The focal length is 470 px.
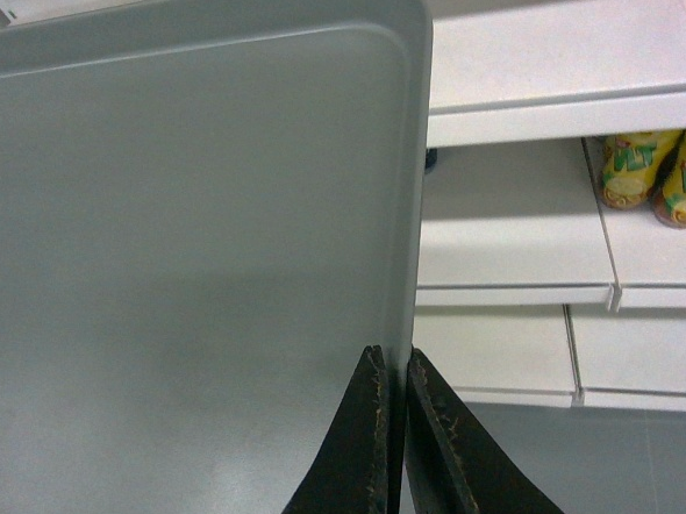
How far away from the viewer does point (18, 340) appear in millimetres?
133

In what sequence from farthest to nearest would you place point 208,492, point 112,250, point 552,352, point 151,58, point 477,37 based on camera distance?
point 552,352, point 477,37, point 151,58, point 112,250, point 208,492

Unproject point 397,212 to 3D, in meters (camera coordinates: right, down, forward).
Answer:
(0.014, -0.012, 0.122)

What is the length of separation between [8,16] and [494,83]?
761mm

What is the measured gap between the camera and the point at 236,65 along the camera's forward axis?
6.52 inches

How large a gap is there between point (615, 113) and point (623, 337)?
0.54m

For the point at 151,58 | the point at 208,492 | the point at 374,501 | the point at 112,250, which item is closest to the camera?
the point at 374,501

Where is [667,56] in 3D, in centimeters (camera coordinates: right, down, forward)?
(25.9, -16.0, 37.3)

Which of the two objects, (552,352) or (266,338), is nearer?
(266,338)

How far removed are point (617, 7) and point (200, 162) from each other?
1.470 feet

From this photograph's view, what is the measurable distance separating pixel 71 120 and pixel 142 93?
0.03 meters

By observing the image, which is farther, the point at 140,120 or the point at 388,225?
the point at 140,120

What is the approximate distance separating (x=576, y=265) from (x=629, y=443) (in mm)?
450

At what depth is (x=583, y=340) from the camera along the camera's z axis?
760mm

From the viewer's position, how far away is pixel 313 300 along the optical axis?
11.7 centimetres

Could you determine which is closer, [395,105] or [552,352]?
[395,105]

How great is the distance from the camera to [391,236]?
11.9 centimetres

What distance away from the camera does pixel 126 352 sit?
0.401 ft

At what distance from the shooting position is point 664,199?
23.58 inches

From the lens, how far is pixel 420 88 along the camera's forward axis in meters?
0.13

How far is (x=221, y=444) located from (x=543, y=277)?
588 millimetres

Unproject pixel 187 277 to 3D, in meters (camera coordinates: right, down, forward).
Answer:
(-0.043, 0.006, 0.129)

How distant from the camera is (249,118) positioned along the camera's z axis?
0.504ft
